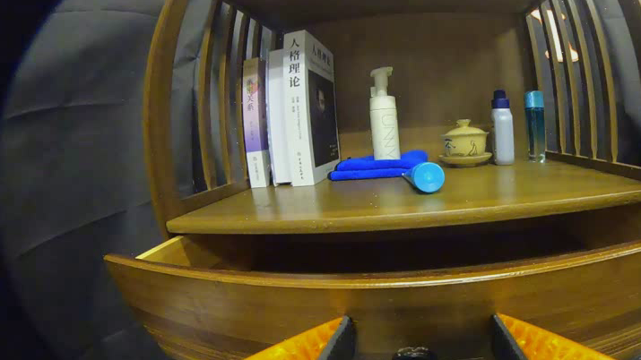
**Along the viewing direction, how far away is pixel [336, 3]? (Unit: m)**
0.462 m from the camera.

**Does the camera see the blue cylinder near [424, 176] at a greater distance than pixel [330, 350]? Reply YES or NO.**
YES

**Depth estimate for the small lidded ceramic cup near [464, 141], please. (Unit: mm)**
Its depth is about 408 mm.

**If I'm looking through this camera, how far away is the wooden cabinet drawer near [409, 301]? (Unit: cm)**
That's 12.7 cm.

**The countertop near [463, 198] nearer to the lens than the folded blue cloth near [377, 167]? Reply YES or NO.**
YES

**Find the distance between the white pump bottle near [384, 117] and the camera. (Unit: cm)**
Close to 45.1 cm.

